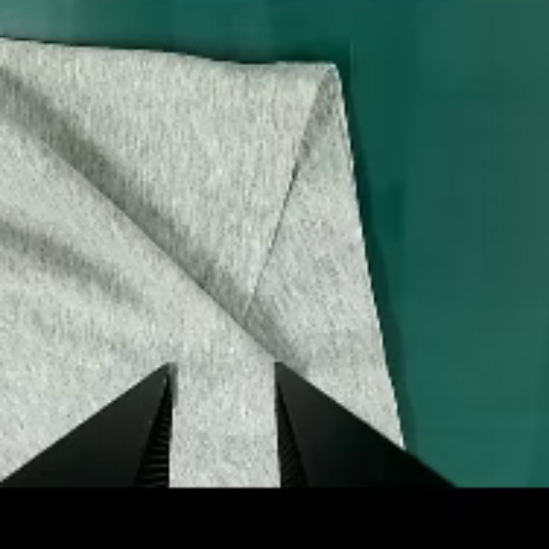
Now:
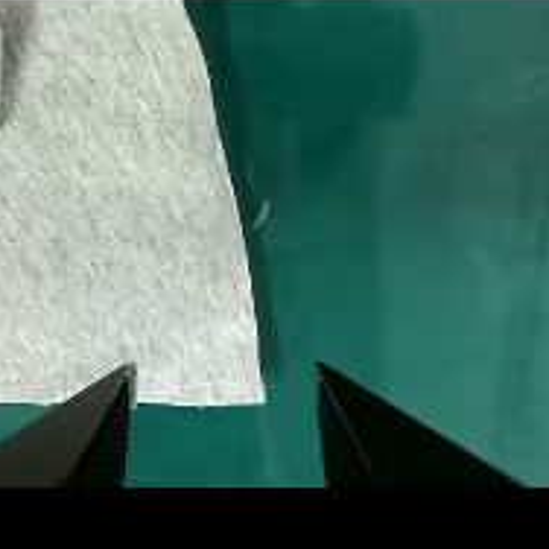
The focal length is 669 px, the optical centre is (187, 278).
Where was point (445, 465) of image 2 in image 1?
on the gripper
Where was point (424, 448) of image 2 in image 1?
on the gripper
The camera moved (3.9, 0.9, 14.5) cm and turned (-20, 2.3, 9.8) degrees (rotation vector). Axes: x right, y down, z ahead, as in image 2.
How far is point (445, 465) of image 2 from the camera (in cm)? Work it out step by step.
Same point in image 1: it moves with the camera, so can't triangulate
Depth ≈ 11.6 cm
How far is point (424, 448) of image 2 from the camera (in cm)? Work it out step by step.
Same point in image 1: it moves with the camera, so can't triangulate
Depth ≈ 12.3 cm
